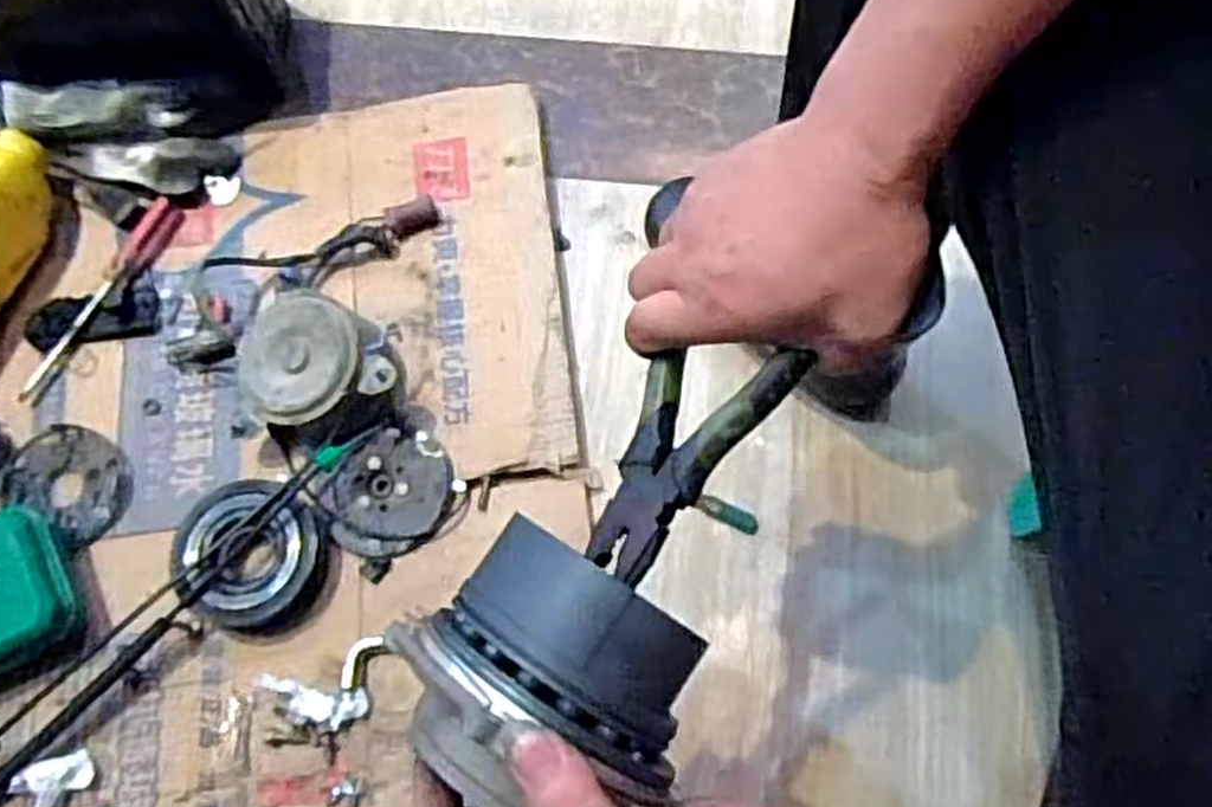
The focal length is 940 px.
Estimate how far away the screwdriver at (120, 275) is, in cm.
77.2
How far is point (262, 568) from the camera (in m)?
0.664
